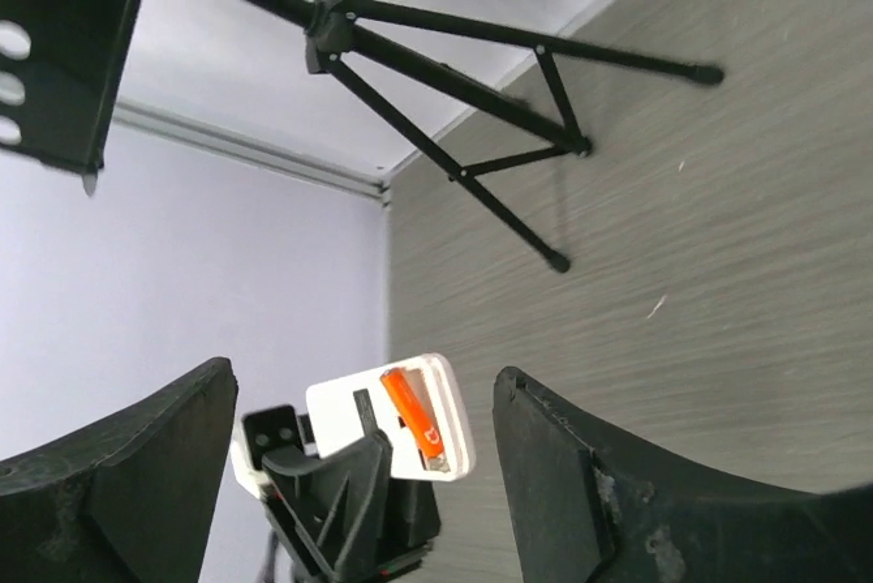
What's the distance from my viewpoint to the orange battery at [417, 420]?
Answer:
Around 24.2 cm.
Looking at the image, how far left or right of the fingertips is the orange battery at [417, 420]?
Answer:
Roughly 2.2 cm right.
